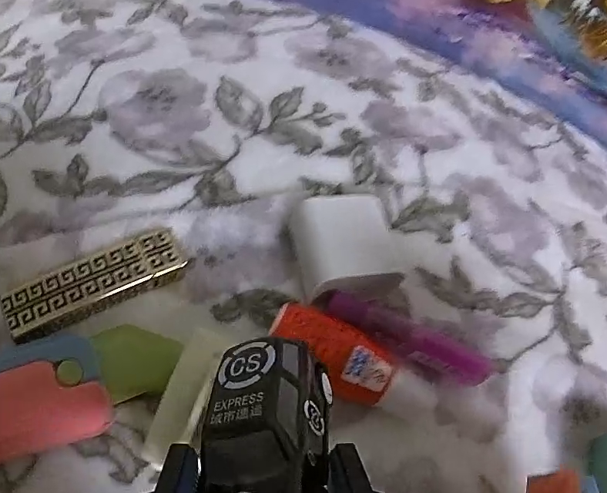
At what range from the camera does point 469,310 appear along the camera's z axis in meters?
0.231

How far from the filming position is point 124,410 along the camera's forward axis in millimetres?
168

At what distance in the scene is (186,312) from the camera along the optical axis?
0.197 m

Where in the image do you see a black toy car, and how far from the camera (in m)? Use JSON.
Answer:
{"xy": [265, 464], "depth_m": 0.095}

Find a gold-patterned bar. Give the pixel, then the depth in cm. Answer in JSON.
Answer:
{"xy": [95, 286], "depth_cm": 17.8}

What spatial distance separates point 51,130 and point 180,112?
2.95 inches

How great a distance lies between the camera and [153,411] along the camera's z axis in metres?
0.170

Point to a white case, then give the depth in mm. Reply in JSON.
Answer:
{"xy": [346, 248], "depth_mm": 202}

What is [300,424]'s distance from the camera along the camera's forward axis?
10.3 centimetres

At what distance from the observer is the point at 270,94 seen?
284 millimetres

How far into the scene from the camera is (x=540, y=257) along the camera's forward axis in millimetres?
261

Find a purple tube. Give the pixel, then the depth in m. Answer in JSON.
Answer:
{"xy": [407, 340], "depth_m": 0.197}

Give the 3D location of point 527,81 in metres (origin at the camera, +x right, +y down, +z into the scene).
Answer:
(0.189, -0.147, 0.354)

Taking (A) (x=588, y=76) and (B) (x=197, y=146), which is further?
(A) (x=588, y=76)

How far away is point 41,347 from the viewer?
157mm

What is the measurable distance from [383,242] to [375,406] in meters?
0.072

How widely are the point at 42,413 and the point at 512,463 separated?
8.10 inches

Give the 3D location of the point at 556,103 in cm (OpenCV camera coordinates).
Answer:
(21.8, -13.2, 35.7)

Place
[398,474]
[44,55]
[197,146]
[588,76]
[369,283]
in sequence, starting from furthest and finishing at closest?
[588,76]
[44,55]
[197,146]
[369,283]
[398,474]

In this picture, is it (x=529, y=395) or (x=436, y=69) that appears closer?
(x=529, y=395)

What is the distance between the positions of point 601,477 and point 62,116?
352mm

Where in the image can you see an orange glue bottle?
[330,348]
